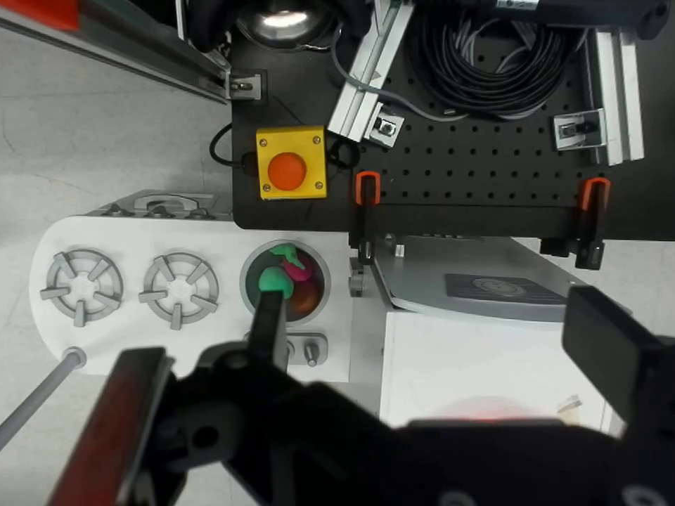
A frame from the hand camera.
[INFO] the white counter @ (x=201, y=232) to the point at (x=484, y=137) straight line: 53.0 cm
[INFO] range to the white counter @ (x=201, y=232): 91.6 cm
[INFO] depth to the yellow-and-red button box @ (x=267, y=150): 54.8 cm
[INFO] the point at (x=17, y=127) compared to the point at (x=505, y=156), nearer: the point at (x=505, y=156)
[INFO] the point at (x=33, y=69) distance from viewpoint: 128.4 cm
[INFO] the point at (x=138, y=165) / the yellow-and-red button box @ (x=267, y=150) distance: 91.9 cm
